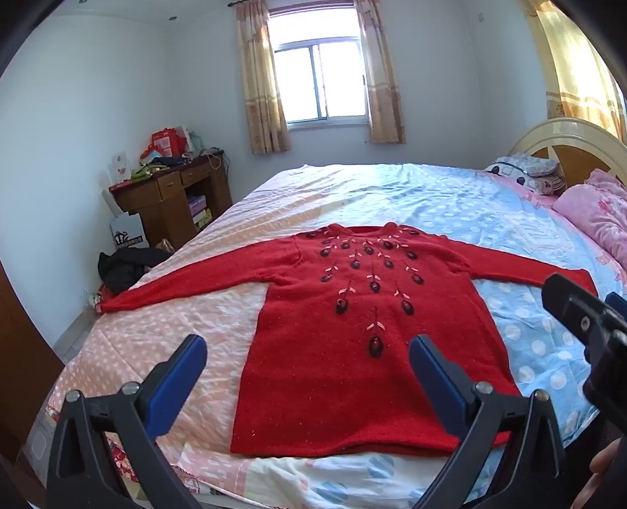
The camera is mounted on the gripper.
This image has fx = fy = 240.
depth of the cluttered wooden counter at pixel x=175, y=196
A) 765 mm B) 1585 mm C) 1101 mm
B) 1585 mm
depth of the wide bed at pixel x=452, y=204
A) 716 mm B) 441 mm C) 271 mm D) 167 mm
A) 716 mm
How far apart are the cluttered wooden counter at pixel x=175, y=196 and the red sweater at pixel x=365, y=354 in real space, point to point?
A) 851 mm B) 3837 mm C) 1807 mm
C) 1807 mm
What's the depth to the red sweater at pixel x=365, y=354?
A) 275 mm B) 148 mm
A) 275 mm
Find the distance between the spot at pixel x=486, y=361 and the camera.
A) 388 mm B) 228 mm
B) 228 mm
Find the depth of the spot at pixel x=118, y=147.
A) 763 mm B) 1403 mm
B) 1403 mm
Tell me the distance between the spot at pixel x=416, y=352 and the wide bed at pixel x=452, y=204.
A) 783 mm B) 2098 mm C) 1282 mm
A) 783 mm
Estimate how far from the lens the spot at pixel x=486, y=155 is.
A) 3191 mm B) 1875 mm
B) 1875 mm
